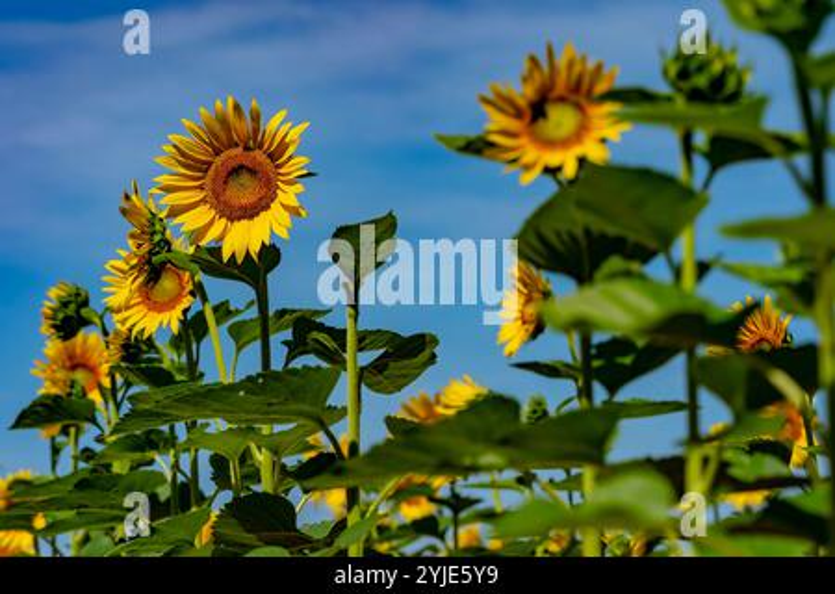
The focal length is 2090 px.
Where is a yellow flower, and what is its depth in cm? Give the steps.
Position in the image: (234, 179)
Endpoints: (205, 244), (256, 103)
Size in pixels = √((256 - 205)² + (244 - 103)²) = 150 px
Actual size ≈ 17.8 cm
Distance = focal length × actual size / size in pixels = 2090 × 17.8 / 150 = 248.0 cm
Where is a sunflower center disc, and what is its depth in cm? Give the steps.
Position in the image: (242, 184)
Endpoints: (219, 212), (262, 153)
Size in pixels = √((262 - 219)² + (212 - 153)²) = 73 px
Actual size ≈ 8.6 cm
Distance = focal length × actual size / size in pixels = 2090 × 8.6 / 73 = 246.2 cm
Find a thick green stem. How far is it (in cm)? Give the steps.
Position in the image: (353, 413)
Endpoints: (353, 301), (355, 555)
Size in pixels = √((355 - 353)² + (555 - 301)²) = 254 px
Actual size ≈ 25.6 cm
Distance = focal length × actual size / size in pixels = 2090 × 25.6 / 254 = 210.6 cm
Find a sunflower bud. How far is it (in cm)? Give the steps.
Position in the image: (707, 75)
Endpoints: (663, 69), (746, 80)
Size in pixels = √((746 - 663)² + (80 - 69)²) = 84 px
Actual size ≈ 6.7 cm
Distance = focal length × actual size / size in pixels = 2090 × 6.7 / 84 = 166.7 cm
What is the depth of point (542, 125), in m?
1.705
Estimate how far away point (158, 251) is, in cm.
261.7
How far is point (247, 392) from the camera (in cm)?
197.3
